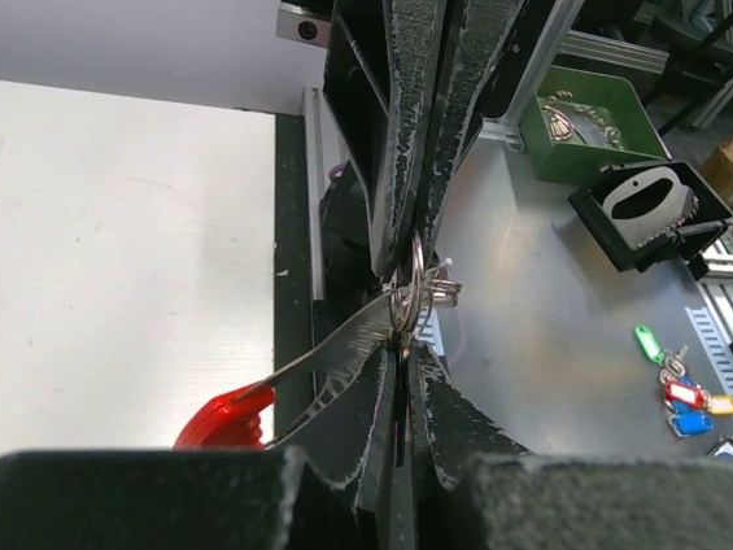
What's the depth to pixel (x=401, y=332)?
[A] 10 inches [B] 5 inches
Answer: B
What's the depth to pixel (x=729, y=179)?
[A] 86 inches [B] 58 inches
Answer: A
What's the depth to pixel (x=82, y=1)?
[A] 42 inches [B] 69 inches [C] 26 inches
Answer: C
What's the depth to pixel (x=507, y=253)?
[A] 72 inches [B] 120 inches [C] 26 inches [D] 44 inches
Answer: C
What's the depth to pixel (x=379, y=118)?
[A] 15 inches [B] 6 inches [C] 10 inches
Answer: B
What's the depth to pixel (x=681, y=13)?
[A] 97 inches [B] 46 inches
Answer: A
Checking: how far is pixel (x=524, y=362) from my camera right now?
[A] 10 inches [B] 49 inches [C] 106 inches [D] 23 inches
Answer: D
